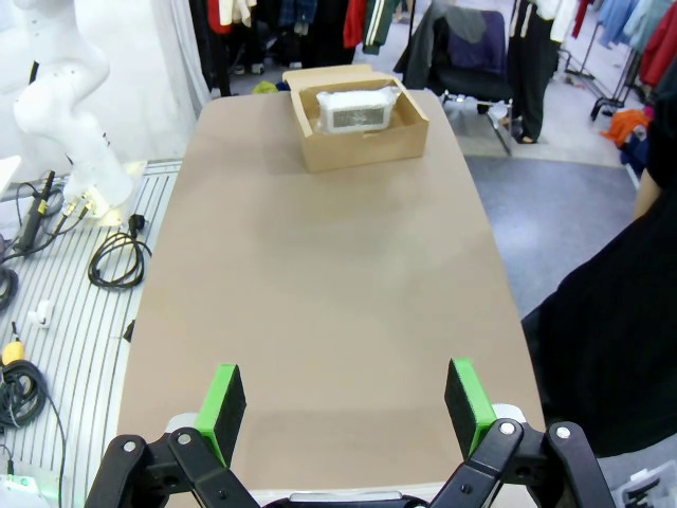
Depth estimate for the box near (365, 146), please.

It's about 0.71 m away.

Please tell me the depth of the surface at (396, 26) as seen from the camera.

Around 3.18 m.

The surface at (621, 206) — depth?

Roughly 1.99 m from the viewpoint.

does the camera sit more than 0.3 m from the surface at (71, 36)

Yes.

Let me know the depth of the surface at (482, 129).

The camera is 2.33 m from the surface at (482, 129).

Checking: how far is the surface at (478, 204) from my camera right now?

Looks like 0.69 m.

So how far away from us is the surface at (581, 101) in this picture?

Close to 2.73 m.

